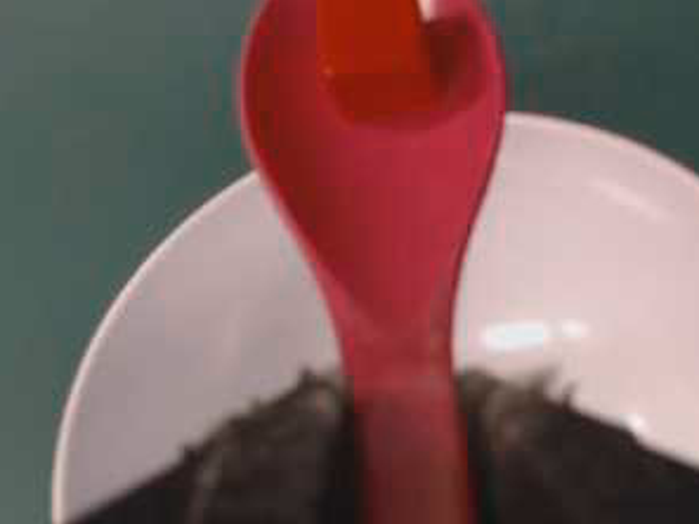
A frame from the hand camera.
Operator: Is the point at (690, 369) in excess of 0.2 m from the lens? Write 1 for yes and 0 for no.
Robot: 1
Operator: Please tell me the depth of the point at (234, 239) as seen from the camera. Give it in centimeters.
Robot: 32.5 cm.
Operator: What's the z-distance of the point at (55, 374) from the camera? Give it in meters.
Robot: 0.382 m.
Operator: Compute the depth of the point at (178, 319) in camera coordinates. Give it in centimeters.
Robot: 32.2 cm.
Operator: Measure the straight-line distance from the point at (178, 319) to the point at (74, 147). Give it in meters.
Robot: 0.108 m.
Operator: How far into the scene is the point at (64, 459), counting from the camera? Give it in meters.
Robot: 0.298 m.
